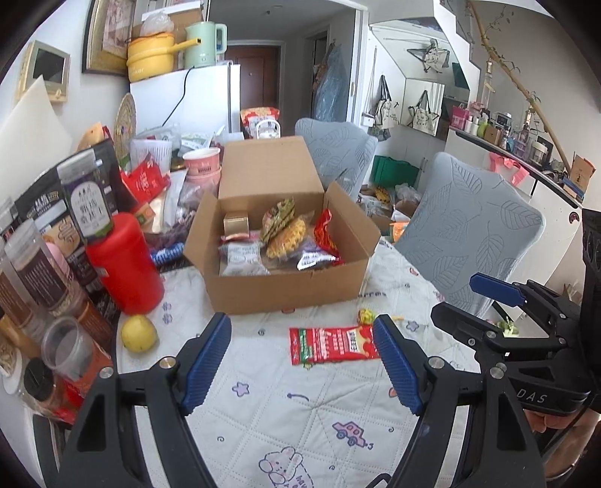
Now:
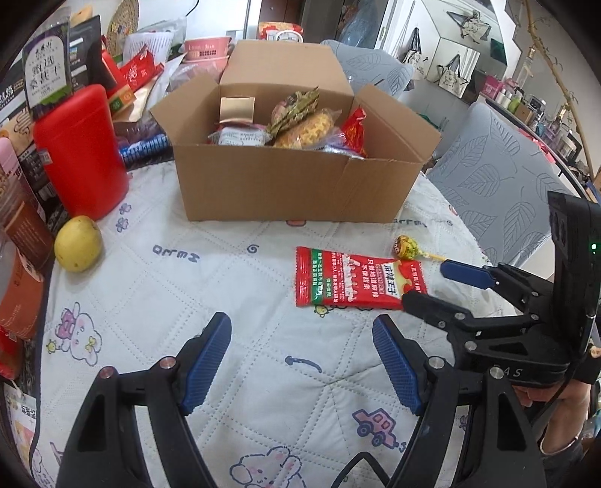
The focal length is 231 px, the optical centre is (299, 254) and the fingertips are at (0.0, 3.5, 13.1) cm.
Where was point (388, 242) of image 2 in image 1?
[354, 314]
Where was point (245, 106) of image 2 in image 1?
[242, 224]
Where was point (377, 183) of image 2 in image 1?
[336, 280]
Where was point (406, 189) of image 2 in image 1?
[360, 276]
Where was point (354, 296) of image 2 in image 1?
[327, 355]
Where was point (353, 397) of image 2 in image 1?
[331, 415]
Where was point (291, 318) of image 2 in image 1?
[289, 372]
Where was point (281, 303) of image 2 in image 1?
[283, 363]
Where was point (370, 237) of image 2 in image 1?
[340, 312]
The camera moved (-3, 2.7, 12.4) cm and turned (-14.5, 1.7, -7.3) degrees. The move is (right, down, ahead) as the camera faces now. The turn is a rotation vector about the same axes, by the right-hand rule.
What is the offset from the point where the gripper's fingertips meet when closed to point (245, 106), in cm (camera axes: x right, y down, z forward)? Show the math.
Same point in image 1: (242, 224)
Lens distortion: too large to triangulate
Depth ≈ 24.5 cm
Right of the camera ≈ -6.8 cm
Down from the camera ≈ -18.8 cm
From the fingertips = (right, down, depth) - fingertips = (-6.8, -18.8, 24.5) - (0.0, 3.5, 13.1) = (-6.8, -22.3, 11.4) cm
Between the fingers? no
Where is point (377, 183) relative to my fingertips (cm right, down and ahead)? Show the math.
Same point in image 1: (336, 280)
Lens distortion: too large to triangulate
Depth ≈ 20.2 cm
Right of the camera ≈ 7.4 cm
Down from the camera ≈ -6.7 cm
From the fingertips = (right, down, depth) - fingertips = (7.4, -6.7, 20.2) - (0.0, 3.5, 13.1) = (7.4, -10.2, 7.1) cm
Between the fingers? no
